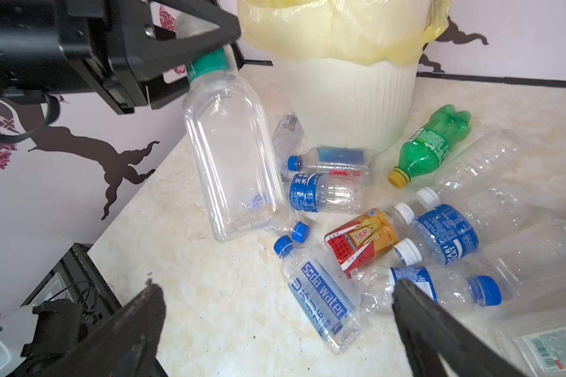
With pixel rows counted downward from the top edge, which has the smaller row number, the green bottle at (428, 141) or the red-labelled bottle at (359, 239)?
The green bottle
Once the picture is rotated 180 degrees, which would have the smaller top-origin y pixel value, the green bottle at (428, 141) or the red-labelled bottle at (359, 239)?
The red-labelled bottle
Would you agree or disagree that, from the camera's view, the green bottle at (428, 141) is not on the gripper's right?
Disagree
